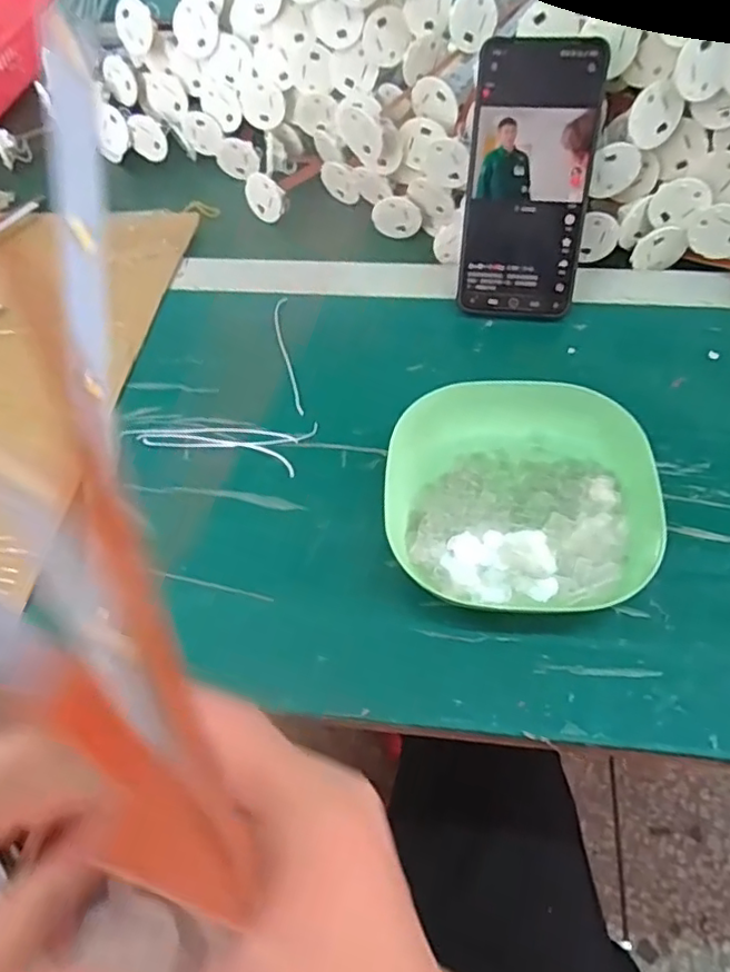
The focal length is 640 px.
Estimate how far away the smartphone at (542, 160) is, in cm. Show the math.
Edges: (546, 38), (517, 317)
Real span across the line of sight ≈ 18.3 cm
Span in pixels = √((546 − 517)² + (317 − 38)²) = 281 px
Distance = focal length × real span / span in pixels = 640 × 18.3 / 281 = 41.7 cm
